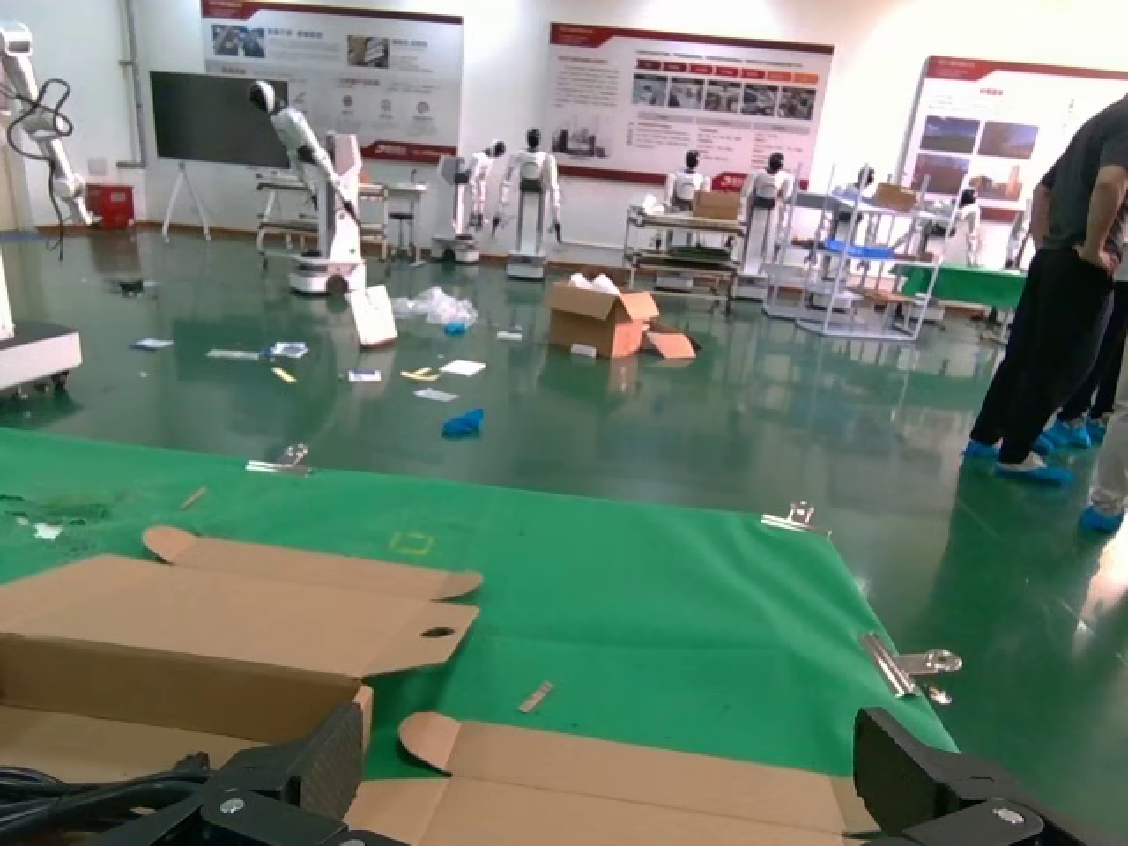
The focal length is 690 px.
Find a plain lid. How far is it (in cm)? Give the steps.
Location: (173, 545)
Endpoints: (144, 541), (474, 591)
Span in pixels = √((474 − 144)² + (591 − 541)²) = 334 px
Actual span ≈ 30.0 cm
Depth = focal length × actual span ÷ span in pixels = 690 × 30.0 ÷ 334 = 62.0 cm
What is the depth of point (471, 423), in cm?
316.8
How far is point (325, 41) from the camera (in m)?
6.03
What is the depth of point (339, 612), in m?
0.52
